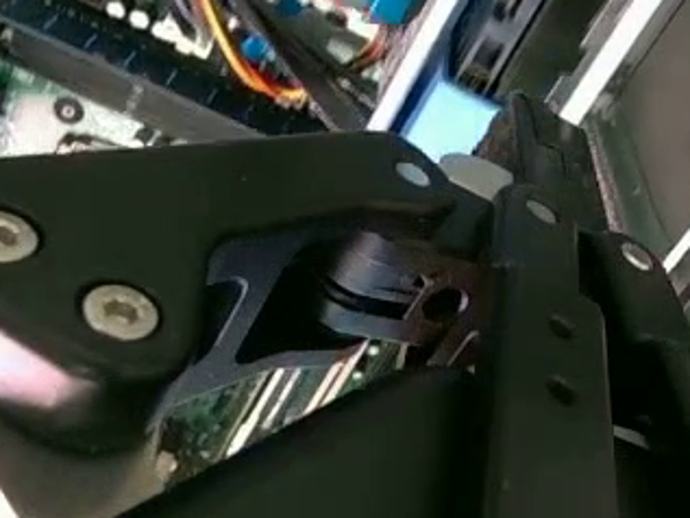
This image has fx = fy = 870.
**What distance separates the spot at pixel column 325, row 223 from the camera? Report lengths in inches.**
4.1 inches

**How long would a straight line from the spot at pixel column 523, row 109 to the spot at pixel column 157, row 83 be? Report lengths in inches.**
8.0 inches

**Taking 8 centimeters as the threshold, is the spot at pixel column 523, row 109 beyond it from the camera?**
yes

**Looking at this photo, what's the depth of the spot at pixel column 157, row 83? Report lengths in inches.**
13.0 inches

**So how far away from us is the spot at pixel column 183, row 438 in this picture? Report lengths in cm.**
45.8 centimeters

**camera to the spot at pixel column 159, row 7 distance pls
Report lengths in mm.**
336 millimeters

